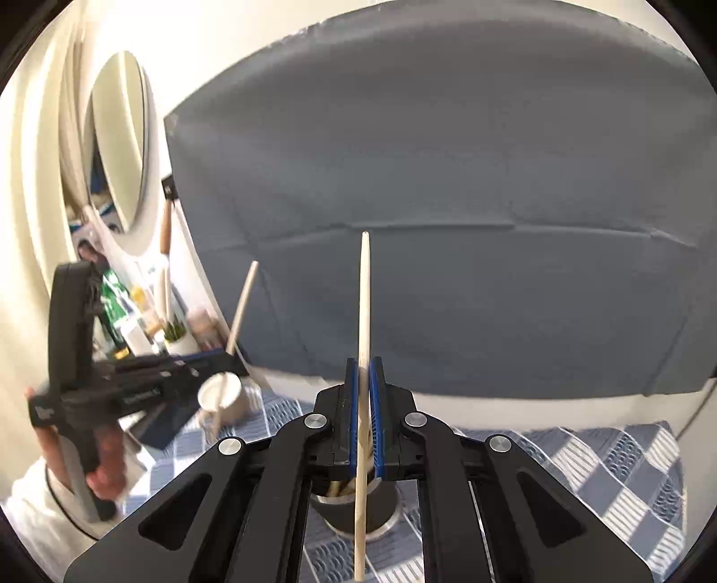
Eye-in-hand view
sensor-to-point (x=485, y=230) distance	30 cm
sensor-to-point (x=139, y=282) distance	65 cm
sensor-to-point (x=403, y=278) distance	37 cm
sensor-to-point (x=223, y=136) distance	36 cm
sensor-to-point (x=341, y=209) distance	35 cm
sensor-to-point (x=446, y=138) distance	26 cm
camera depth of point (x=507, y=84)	20 cm
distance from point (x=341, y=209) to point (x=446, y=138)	16 cm
